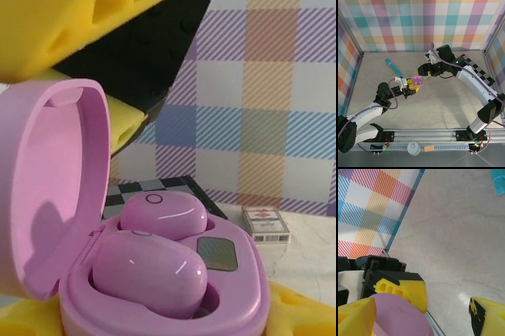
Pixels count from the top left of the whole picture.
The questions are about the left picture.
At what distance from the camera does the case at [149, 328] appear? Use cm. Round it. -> 6 centimeters
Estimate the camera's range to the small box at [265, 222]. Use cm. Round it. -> 61 centimeters
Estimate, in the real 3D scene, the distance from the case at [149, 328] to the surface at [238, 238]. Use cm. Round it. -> 4 centimeters
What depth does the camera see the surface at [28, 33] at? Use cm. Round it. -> 7 centimeters
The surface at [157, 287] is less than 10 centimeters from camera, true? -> yes
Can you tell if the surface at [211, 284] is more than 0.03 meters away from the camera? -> yes
